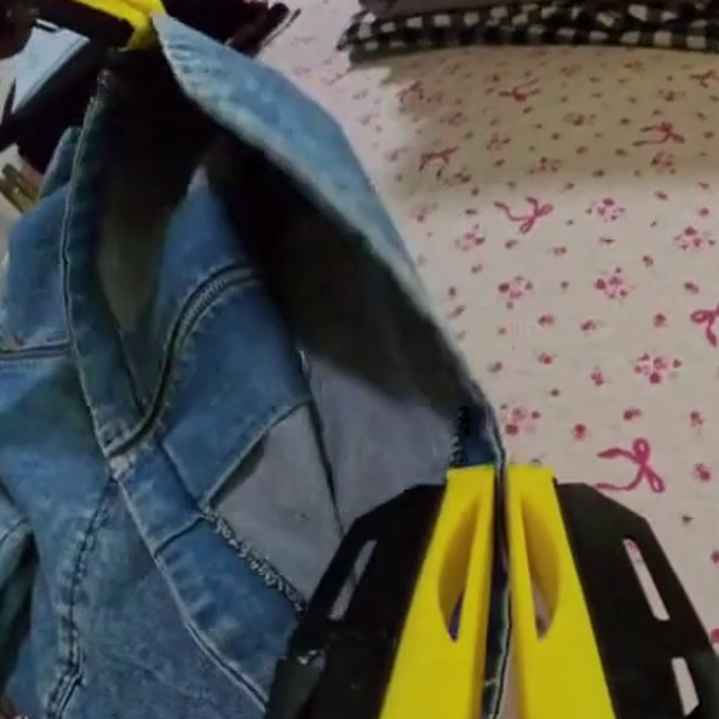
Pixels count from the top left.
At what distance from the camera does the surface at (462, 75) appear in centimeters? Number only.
38.7
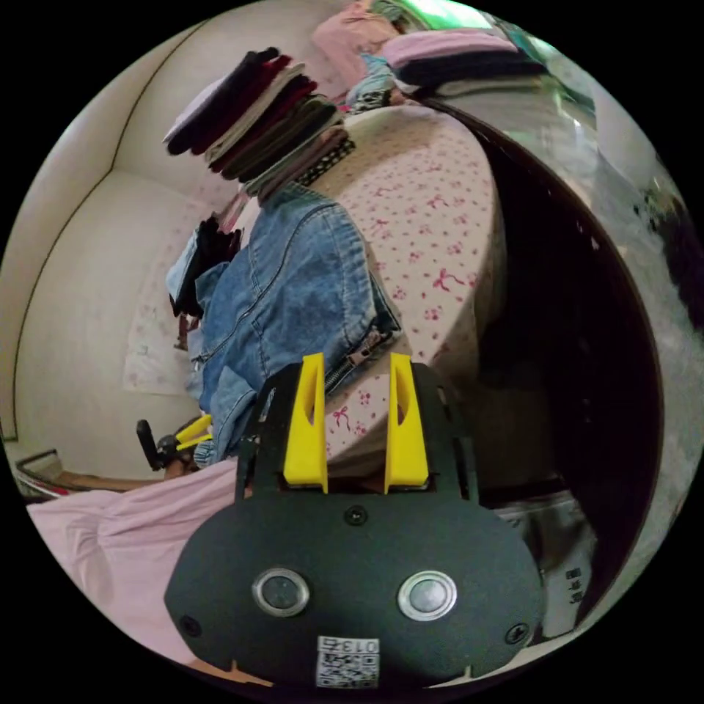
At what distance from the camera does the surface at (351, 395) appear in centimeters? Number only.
26.1
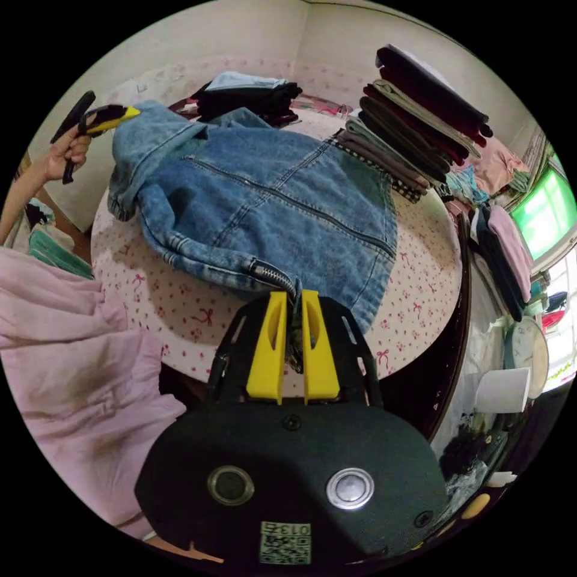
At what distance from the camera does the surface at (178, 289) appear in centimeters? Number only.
22.9
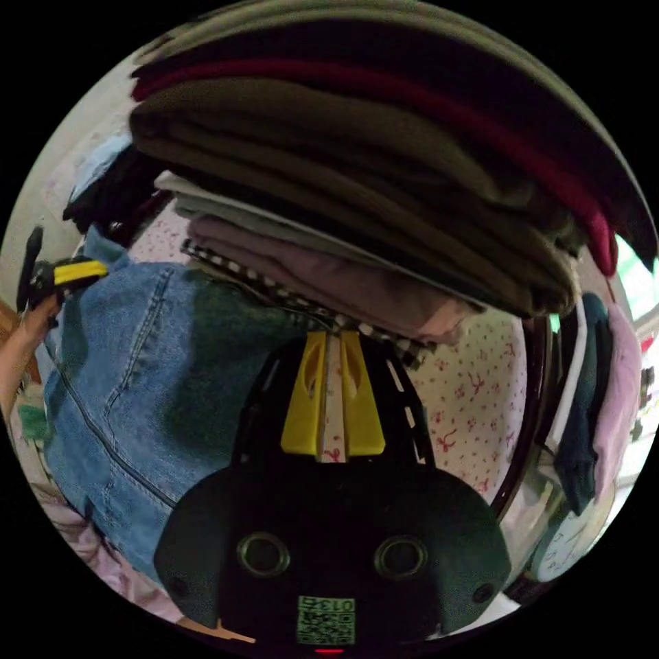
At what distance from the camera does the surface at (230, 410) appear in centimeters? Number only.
16.6
